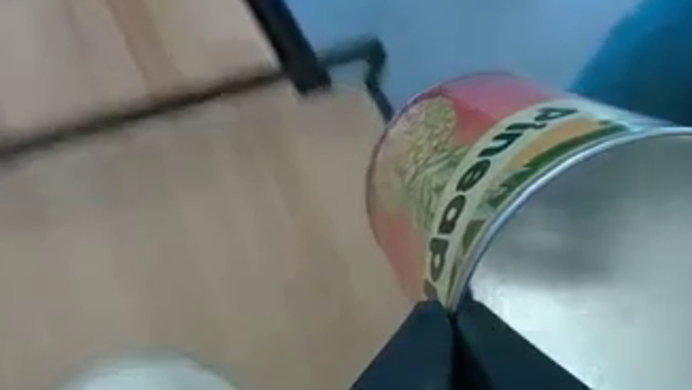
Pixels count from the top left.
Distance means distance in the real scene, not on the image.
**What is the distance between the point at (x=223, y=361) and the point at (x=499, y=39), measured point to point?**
~148.6 centimetres

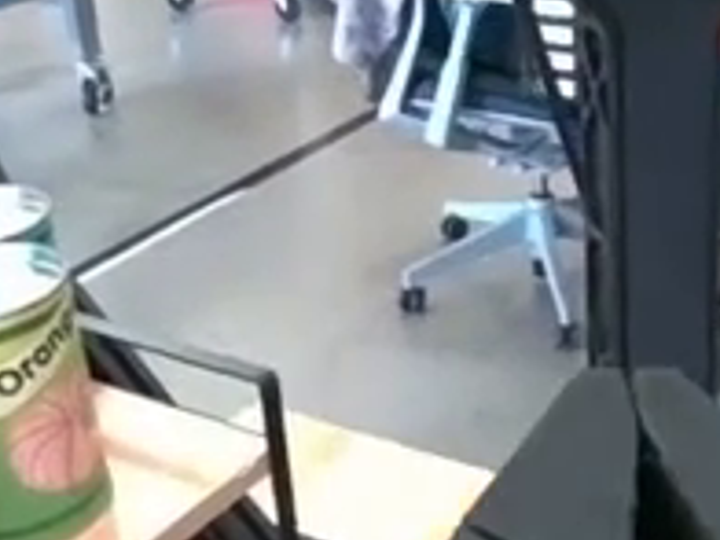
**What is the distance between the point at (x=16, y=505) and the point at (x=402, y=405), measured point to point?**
~194.5 centimetres

